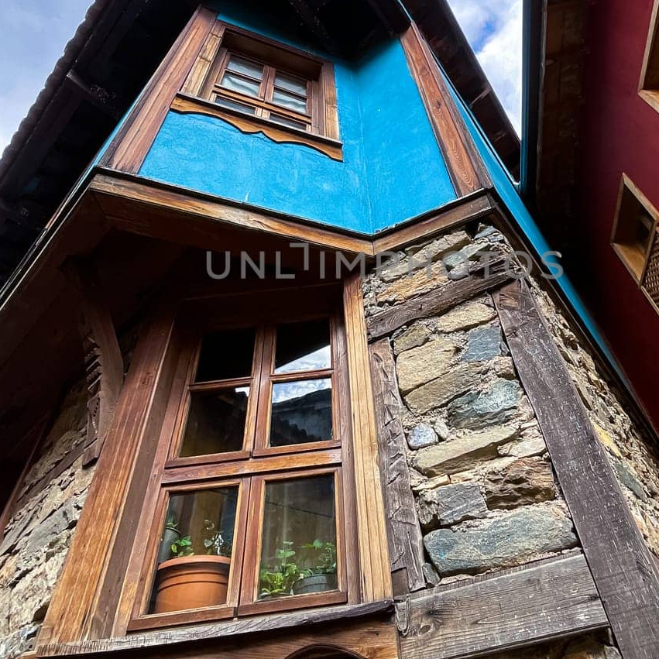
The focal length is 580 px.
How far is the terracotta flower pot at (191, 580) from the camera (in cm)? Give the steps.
Edge pixels: (154, 583), (228, 583)
Real span ≈ 29.9 cm
Span in the image = 228 - 154 = 74 px
Distance = focal length · real span / span in the image = 580 · 29.9 / 74 = 234.4 cm
